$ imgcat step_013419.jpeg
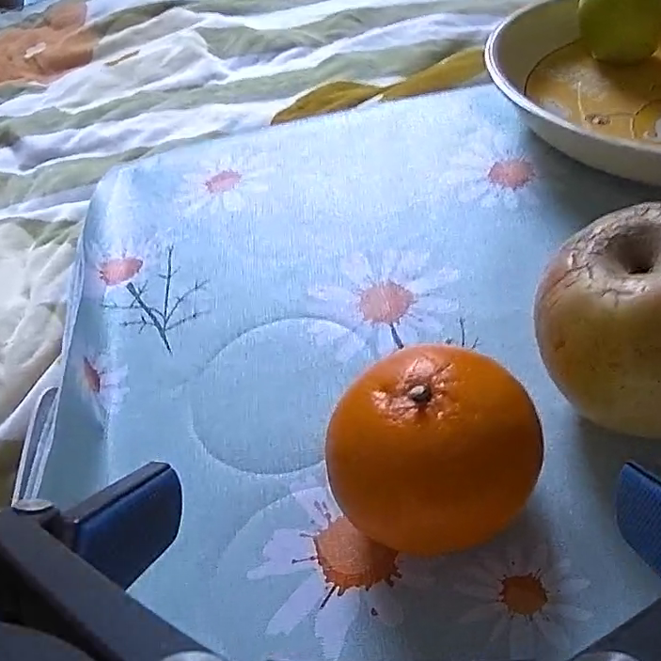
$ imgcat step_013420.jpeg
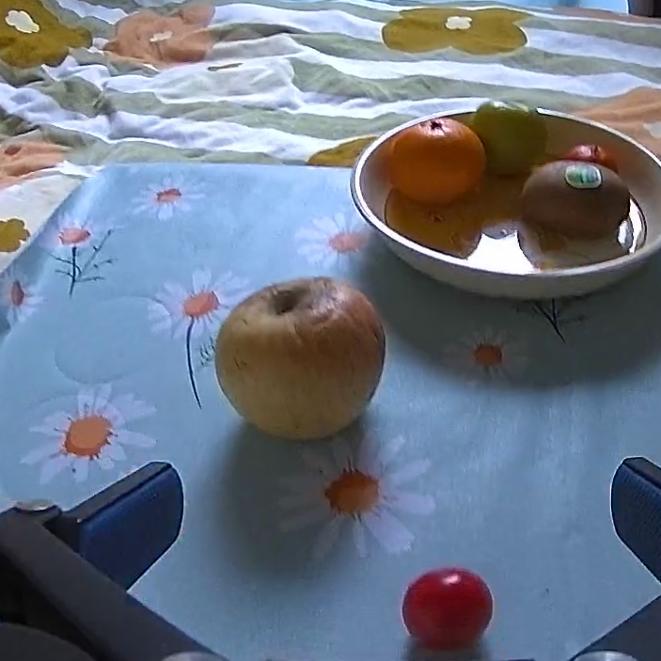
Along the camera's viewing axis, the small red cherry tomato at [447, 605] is 21.9 cm out.
